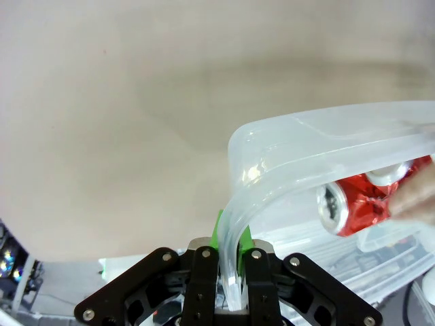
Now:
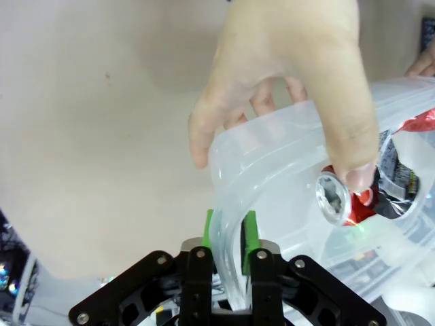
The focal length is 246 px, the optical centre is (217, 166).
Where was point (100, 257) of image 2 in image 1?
[80, 234]
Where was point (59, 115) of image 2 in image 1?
[22, 39]
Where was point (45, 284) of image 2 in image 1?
[52, 271]
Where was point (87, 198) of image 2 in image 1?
[55, 150]
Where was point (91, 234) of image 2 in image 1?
[65, 202]
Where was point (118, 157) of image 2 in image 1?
[89, 87]
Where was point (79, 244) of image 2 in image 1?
[53, 215]
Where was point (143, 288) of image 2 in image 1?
on the gripper
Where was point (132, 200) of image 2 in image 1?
[111, 151]
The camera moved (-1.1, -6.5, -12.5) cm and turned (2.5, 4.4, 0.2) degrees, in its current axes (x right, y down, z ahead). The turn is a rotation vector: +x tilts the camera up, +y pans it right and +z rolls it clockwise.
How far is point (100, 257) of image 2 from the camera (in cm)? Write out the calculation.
Same point in image 1: (80, 234)
Lens distortion: too large to triangulate
Estimated depth: about 47.3 cm
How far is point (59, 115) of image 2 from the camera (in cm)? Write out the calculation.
Same point in image 1: (22, 39)
Lens distortion: too large to triangulate
Estimated depth: about 30.6 cm
